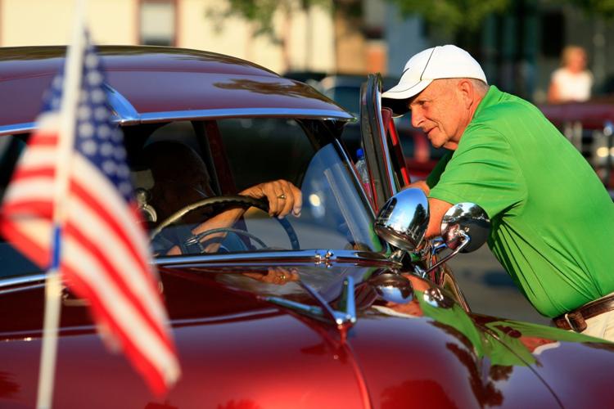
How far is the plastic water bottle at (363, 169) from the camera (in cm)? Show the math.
Endpoints: (359, 148), (369, 197)
True size ≈ 18.7 cm
Size in the image = √((369 - 359)² + (197 - 148)²) = 50 px
Focal length ≈ 2100 px
Depth = focal length × true size / size in the image = 2100 × 18.7 / 50 = 785.4 cm
